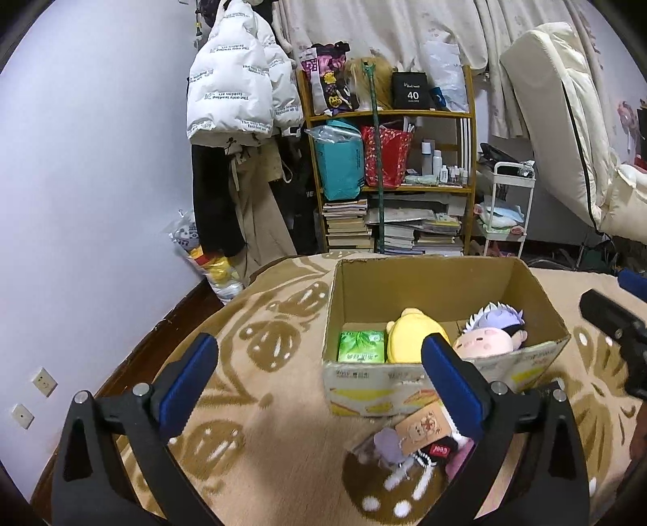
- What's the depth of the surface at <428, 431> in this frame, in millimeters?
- about 173 millimeters
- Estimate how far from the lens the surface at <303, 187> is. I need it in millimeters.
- about 1118 millimeters
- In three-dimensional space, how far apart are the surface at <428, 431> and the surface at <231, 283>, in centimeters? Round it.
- about 104 centimeters
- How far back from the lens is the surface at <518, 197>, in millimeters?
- about 896 millimeters
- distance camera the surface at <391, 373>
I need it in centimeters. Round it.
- about 17 centimeters
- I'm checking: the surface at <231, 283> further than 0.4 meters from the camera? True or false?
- true
